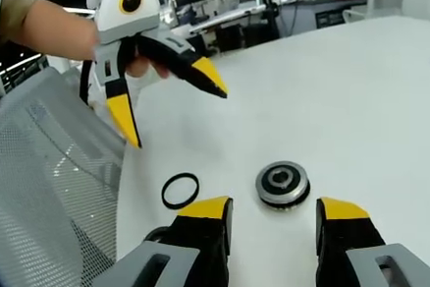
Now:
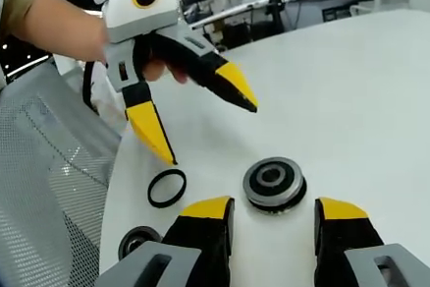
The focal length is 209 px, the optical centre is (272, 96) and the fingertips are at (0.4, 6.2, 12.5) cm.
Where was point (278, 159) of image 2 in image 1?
[286, 163]
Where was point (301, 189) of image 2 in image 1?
[306, 190]
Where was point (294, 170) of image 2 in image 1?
[299, 173]
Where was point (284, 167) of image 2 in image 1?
[291, 170]
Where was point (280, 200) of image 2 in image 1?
[288, 199]
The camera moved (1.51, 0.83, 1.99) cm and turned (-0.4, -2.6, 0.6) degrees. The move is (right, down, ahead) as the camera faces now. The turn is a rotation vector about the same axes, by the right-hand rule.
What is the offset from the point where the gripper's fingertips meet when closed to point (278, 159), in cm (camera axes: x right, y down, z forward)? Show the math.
Same point in image 1: (286, 163)
Lens distortion: small
Corrected for the turn = (286, 163) rotated by (0.4, 2.6, -0.6) degrees = (296, 161)
Disparity in x = 296 - 278 = 18 px
Pixels from centre = 296 - 272 = 24 px
Depth = (focal length · move right - pixels from centre · move ahead) / disparity = (209 · 1.51 - 24 · 1.99) / 18 = (315.59 - 47.76) / 18 = 267.83 / 18 = 14.9 cm
Right of the camera ≈ 0.4 cm
Down from the camera ≈ 4.7 cm
From the fingertips = (right, down, depth) - fingertips = (0.4, 4.7, 14.9) - (0.4, 6.2, 12.5) = (0.0, -1.5, 2.4) cm
If I closed now, would that point be between the fingertips? no
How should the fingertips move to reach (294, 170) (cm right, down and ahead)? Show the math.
Same point in image 1: (299, 173)
Lens distortion: too large to triangulate
Depth by eye ≈ 13.7 cm
Right of the camera ≈ 1.5 cm
Down from the camera ≈ 5.1 cm
From the fingertips = (right, down, depth) - fingertips = (1.5, 5.1, 13.7) - (0.4, 6.2, 12.5) = (1.1, -1.1, 1.2) cm
If I closed now, would that point be between the fingertips? maybe
